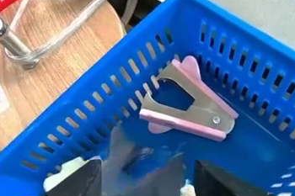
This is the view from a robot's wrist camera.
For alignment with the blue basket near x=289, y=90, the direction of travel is right.
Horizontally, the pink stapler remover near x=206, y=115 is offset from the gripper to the right.
